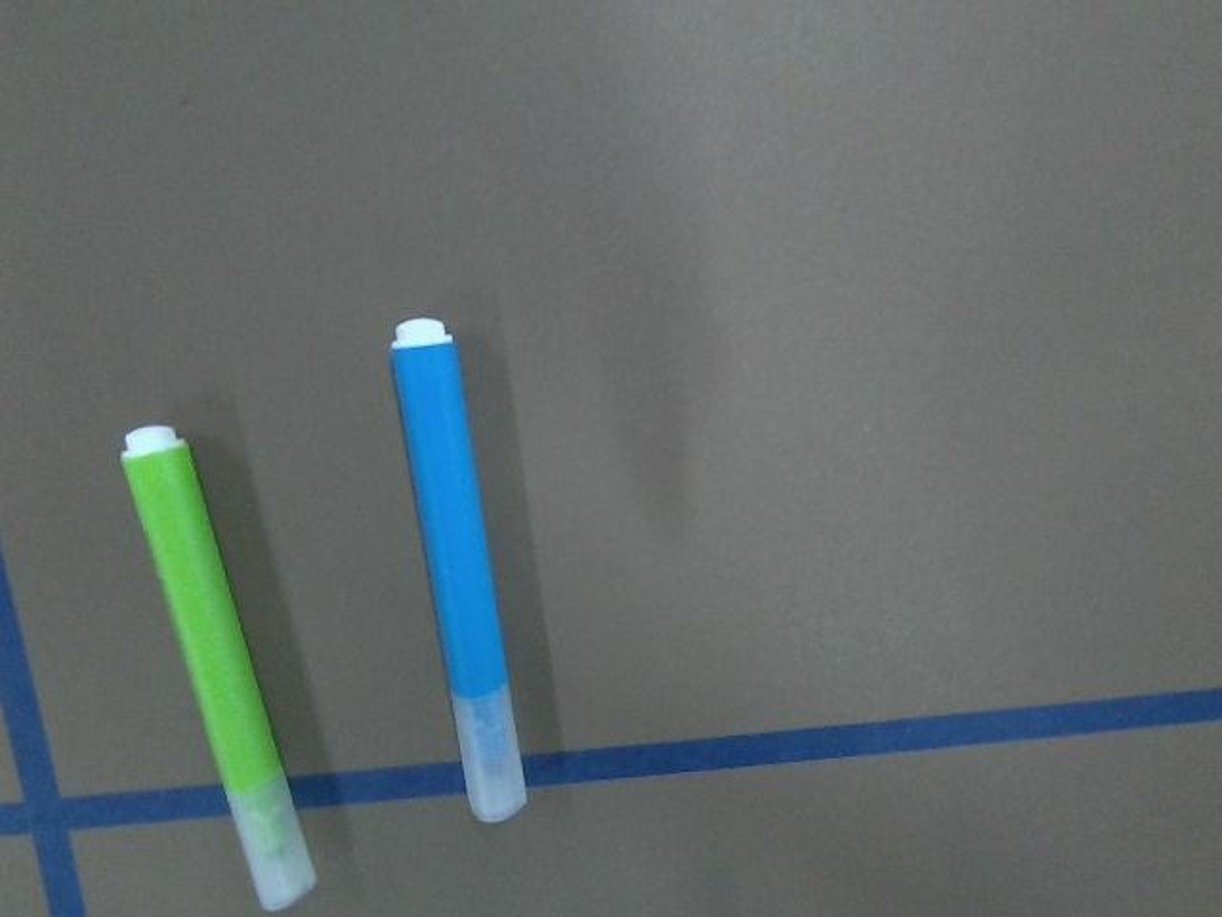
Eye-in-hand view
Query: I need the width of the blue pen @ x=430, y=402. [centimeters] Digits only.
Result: 1.5
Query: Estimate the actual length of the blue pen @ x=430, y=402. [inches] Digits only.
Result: 5.2
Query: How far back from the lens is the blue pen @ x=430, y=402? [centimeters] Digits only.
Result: 21.7
